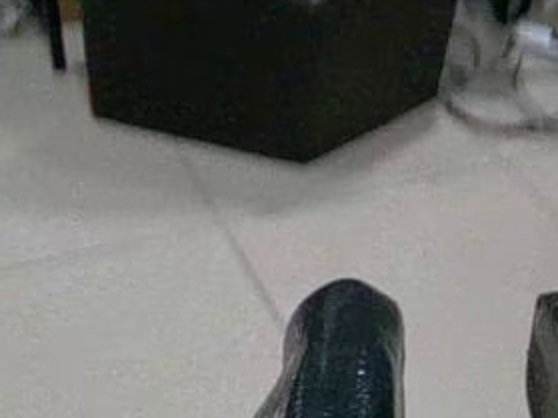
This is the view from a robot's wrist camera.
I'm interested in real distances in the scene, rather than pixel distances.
The distance of pixel (223, 229) from pixel (557, 269) is about 48.3 centimetres.
Judging by eye, pixel (557, 269) is 113.4 centimetres from the camera.
A string stretched from pixel (267, 279) to pixel (243, 275) would measure 3.2 centimetres.
The distance from the camera to pixel (243, 275) is 110.1 centimetres.
